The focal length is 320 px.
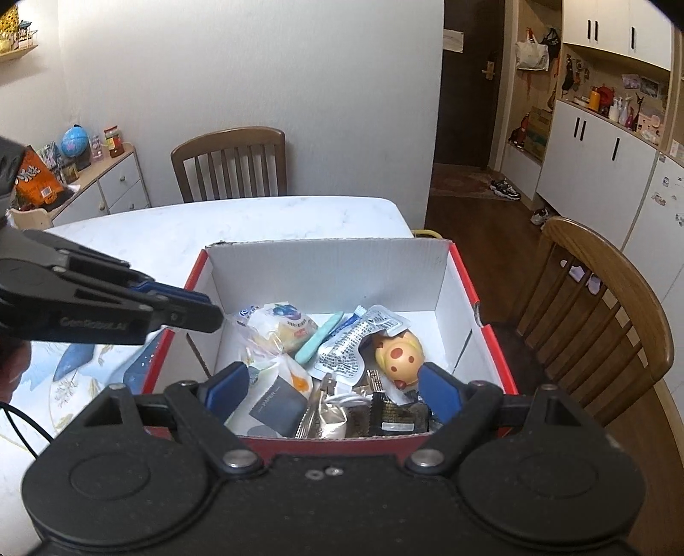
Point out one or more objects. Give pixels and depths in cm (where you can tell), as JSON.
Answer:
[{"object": "box", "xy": [325, 273], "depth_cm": 36.1}, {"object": "bench", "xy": [240, 222], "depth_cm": 58.5}, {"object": "tangled white cable", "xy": [349, 400]}]

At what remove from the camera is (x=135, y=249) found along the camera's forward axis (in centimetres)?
53.7

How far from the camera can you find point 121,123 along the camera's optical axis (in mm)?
1005

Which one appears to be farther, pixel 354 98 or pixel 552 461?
pixel 354 98

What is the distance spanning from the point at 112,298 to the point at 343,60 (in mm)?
1190

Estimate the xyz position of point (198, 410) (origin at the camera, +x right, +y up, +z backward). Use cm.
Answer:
(-3.6, -3.2, -7.5)

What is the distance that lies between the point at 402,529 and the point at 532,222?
2581mm

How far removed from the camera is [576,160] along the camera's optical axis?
1533 millimetres

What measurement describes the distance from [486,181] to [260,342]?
2.876 meters

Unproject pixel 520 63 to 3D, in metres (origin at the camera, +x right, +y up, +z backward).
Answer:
(1.588, 1.958, -1.842)

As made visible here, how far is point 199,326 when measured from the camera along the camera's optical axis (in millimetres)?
187

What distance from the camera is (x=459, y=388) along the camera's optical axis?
0.338 ft

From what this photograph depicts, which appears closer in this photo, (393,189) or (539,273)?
(539,273)

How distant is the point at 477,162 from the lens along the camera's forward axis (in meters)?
2.746

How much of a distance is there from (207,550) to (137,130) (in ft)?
4.926

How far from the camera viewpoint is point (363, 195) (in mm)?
1331

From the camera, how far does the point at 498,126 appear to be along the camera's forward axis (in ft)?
7.922

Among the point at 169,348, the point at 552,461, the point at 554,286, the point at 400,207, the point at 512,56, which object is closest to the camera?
the point at 552,461
